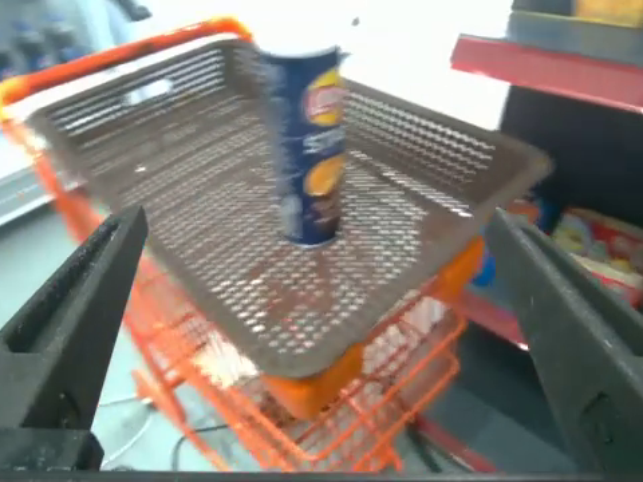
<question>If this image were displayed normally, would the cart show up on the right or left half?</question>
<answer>left</answer>
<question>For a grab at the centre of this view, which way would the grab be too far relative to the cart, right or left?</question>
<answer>right</answer>
